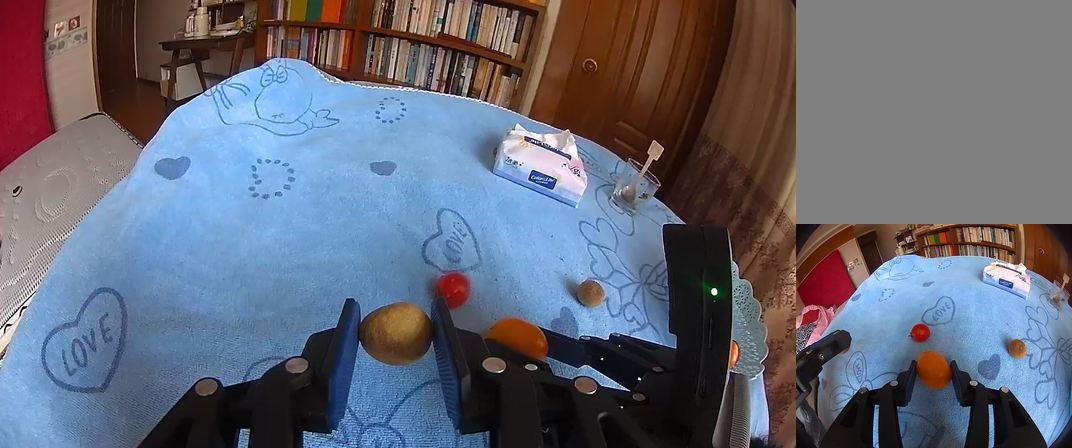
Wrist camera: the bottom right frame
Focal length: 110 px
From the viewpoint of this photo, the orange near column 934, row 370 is 4.0 in away.
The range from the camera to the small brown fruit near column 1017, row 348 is 4.0 in.
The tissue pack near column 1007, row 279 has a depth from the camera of 6.8 in.
